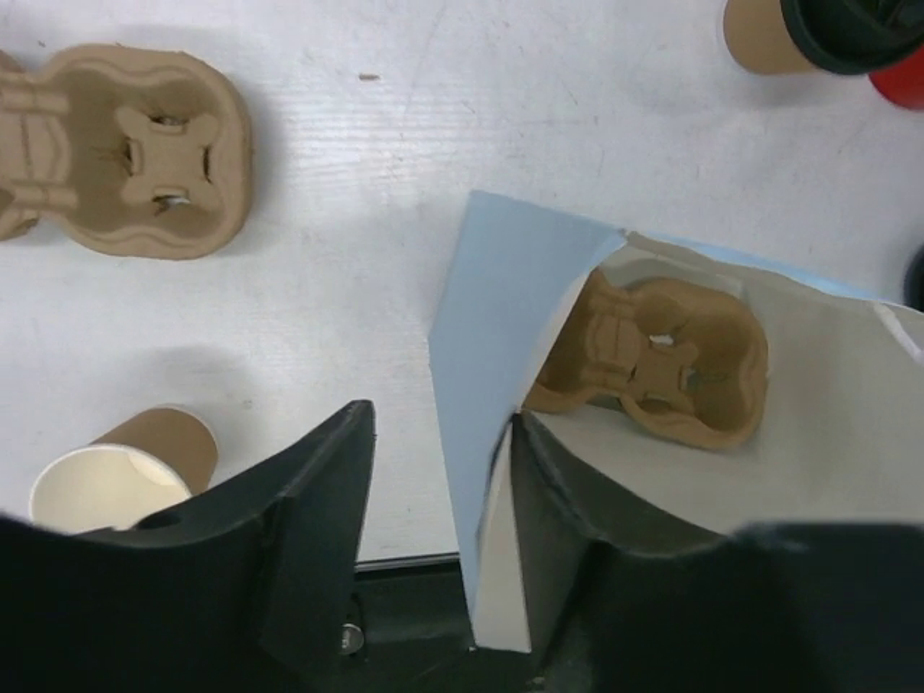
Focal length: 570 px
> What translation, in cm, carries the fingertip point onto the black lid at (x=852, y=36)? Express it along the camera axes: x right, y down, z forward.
(19.4, -16.9, 12.0)
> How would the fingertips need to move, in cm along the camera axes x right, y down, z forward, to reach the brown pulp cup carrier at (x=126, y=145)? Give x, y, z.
(-19.0, -13.9, 17.9)
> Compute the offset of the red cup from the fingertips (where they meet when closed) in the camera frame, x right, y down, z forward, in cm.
(29.0, -19.1, 21.3)
